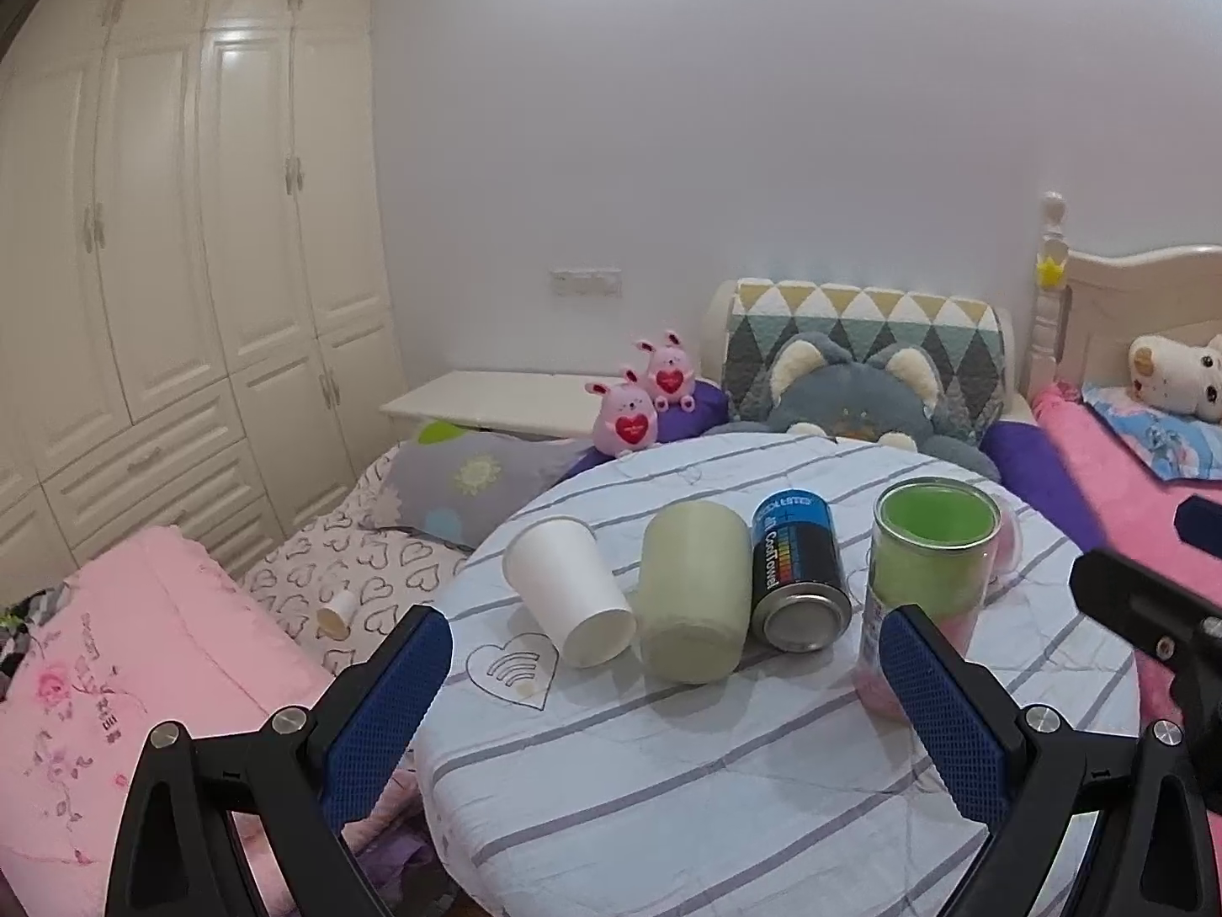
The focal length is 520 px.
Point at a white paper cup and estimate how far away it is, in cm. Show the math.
Location: (554, 565)
Opposite edges: (529, 526), (615, 655)
Apparent span = sqrt((615 - 529)**2 + (655 - 526)**2) = 155 px
Physical span ~ 10.3 cm
Distance from the camera = focal length * physical span / apparent span = 520 * 10.3 / 155 = 34.6 cm
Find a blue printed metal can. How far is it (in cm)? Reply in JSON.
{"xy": [801, 603], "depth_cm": 29.7}
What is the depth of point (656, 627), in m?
0.281
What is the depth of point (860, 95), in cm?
96.4
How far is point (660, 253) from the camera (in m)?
1.367
